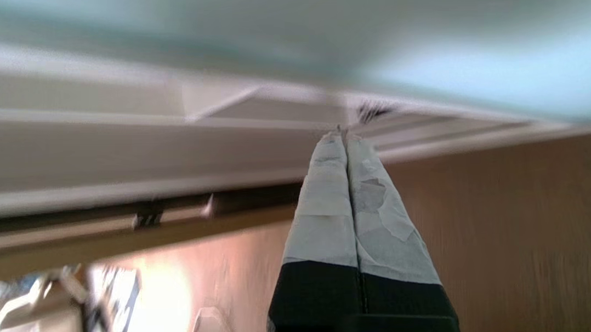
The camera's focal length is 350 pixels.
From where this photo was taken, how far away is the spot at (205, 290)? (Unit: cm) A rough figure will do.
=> The spot at (205, 290) sits about 182 cm away.
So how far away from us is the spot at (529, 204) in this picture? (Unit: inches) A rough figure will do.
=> Roughly 28 in.
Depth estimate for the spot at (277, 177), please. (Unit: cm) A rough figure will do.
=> 82 cm or so.
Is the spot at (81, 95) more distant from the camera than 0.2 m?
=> yes
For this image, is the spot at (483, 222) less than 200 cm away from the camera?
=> yes
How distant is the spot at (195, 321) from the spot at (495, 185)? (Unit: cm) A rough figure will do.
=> 175 cm
